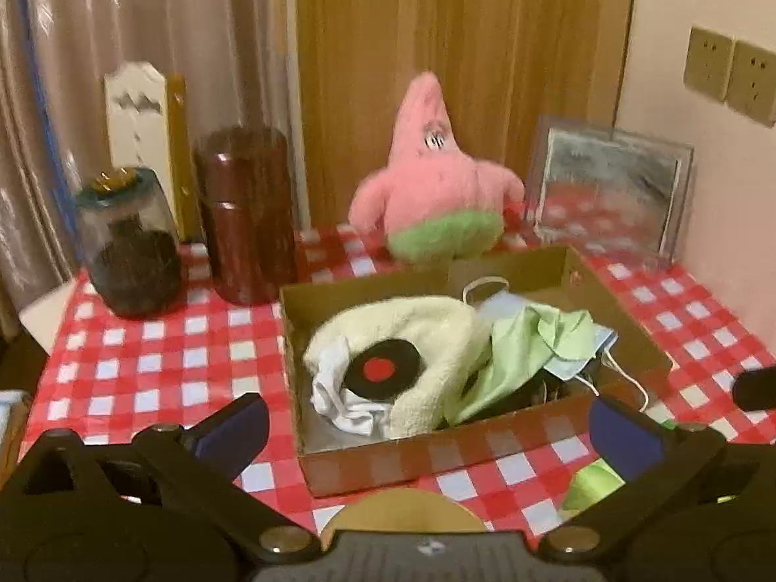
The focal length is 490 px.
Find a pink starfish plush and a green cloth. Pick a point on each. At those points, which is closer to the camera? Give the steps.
Pink starfish plush: pixel (437, 198), depth ≈ 56.7 cm
Green cloth: pixel (529, 336), depth ≈ 42.6 cm
Comparison: 42.6 < 56.7
Answer: green cloth
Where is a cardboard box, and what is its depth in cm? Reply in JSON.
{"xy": [483, 455], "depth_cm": 39.5}
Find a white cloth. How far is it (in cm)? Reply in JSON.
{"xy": [338, 396], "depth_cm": 37.8}
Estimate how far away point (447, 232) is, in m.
0.578
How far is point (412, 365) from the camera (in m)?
0.407
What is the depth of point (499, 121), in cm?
70.2
